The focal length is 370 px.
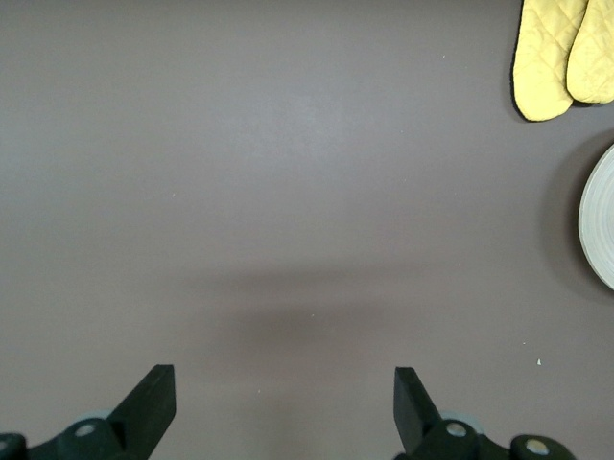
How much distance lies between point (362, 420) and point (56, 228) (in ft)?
1.974

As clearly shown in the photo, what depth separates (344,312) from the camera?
2.012ft

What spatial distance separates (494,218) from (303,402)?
442 millimetres

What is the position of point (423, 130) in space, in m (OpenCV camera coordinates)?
(0.177, -0.161, 0.578)

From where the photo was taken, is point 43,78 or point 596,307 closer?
point 43,78

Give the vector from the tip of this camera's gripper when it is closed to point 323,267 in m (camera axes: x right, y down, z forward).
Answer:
(0.033, -0.008, 0.438)

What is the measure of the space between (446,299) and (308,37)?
468 mm

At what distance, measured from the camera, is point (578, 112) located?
0.576m

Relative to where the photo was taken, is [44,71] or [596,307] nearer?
[44,71]

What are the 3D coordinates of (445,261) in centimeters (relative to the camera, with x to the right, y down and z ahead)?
(22.1, 4.4, 60.5)

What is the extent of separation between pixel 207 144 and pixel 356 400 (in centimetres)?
49.1

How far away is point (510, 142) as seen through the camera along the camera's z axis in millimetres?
581

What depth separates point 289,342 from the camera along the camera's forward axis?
61.9cm

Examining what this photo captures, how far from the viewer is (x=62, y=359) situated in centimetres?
62.4

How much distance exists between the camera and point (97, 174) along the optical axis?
584mm

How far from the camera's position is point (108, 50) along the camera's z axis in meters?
0.560

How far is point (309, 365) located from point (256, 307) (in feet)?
0.441

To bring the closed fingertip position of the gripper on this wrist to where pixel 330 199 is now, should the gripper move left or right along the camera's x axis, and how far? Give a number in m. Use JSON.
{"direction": "right", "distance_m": 0.043}

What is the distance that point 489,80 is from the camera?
0.569 meters

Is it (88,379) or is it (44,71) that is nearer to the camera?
(44,71)

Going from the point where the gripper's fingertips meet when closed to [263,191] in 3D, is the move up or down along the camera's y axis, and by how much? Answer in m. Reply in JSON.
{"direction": "up", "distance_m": 0.130}

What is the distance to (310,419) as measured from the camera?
25.15 inches

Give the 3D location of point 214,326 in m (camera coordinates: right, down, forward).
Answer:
(-0.158, 0.153, 0.615)

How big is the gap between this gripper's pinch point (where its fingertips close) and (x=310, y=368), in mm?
490

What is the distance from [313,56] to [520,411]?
27.07 inches
